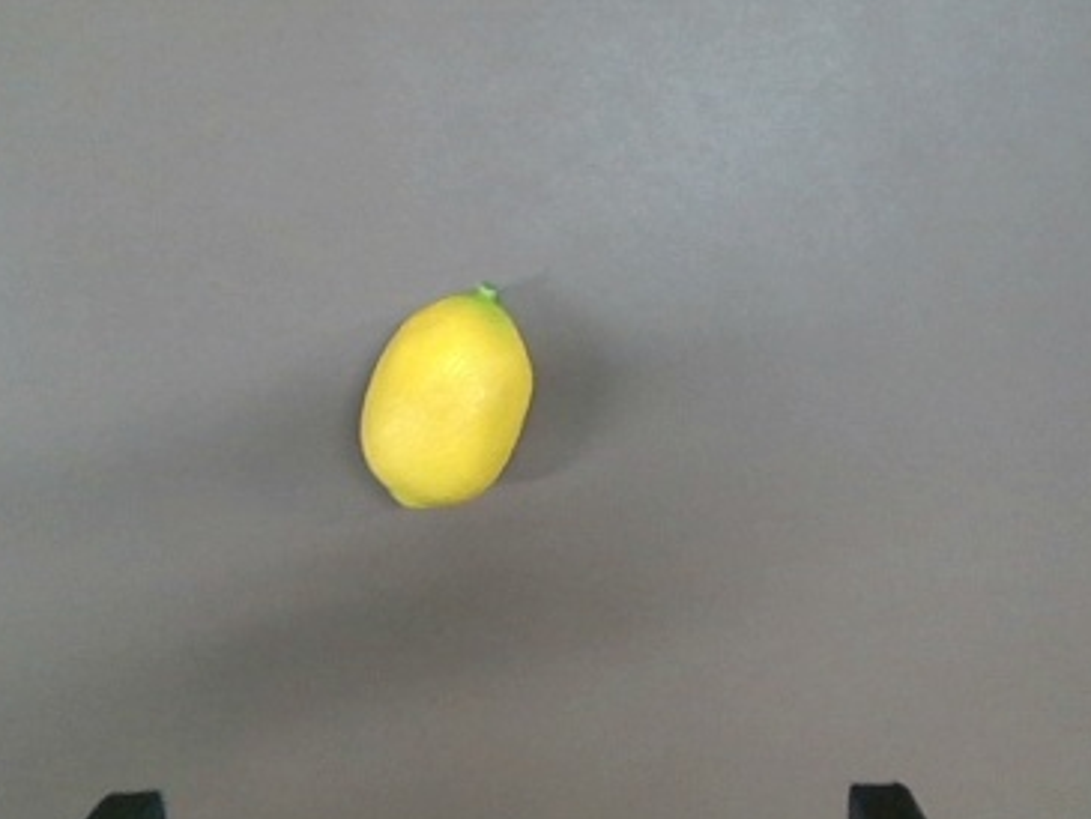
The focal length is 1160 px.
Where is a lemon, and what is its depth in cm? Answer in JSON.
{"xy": [449, 390], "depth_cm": 43.7}
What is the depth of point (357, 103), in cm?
48.1
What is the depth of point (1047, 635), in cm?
50.7
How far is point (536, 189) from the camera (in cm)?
48.5
